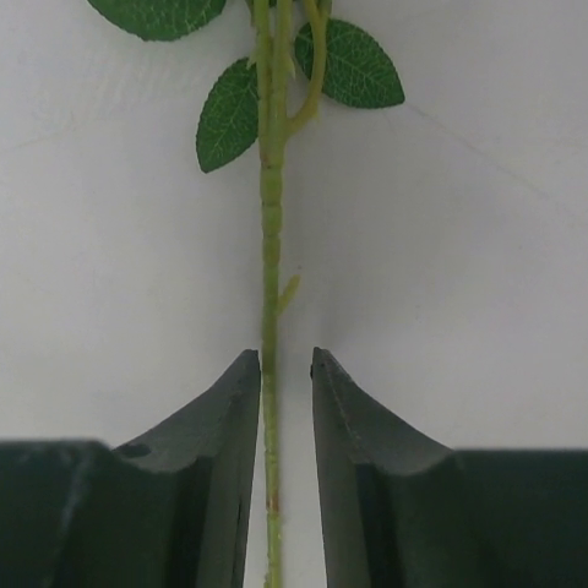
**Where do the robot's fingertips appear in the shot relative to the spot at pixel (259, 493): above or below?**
Above.

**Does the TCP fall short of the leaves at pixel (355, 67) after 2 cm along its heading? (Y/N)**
Y.

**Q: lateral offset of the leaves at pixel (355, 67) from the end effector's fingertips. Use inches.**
0.8 in right.

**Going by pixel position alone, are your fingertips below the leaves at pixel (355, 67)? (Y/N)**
Y.

